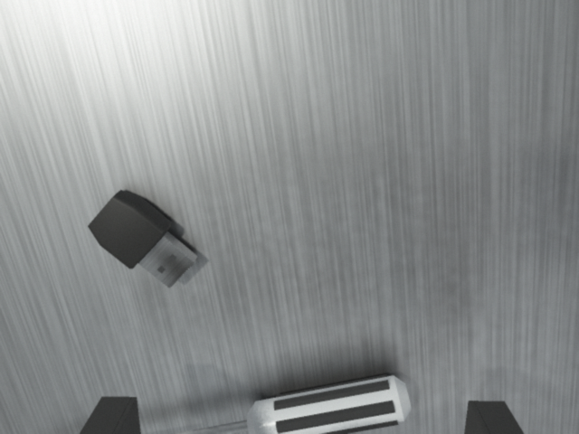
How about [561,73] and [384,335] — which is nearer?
[561,73]

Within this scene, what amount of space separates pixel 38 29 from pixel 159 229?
0.199ft

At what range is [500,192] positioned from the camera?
138 millimetres

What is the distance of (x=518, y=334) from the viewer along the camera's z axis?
154mm

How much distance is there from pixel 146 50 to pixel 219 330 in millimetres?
87

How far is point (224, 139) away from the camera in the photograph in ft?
0.446

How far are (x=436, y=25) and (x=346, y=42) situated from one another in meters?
0.023

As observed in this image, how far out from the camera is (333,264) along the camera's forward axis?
148 mm

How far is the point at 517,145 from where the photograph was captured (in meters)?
0.134

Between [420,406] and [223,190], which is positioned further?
[420,406]

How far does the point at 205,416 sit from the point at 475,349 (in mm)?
93

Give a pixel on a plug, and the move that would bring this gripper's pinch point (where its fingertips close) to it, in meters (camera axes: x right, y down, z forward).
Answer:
(141,238), offset (-0.045, -0.051, 0.006)

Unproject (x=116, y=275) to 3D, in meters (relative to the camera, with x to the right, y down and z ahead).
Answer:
(-0.054, 0.018, 0.152)

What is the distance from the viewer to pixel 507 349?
0.511ft

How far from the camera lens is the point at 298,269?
0.488 ft

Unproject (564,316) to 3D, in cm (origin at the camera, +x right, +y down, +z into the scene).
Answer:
(8.5, 3.1, 15.1)

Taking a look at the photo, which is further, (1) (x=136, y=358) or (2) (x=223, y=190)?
(1) (x=136, y=358)

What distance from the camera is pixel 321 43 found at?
0.127 metres
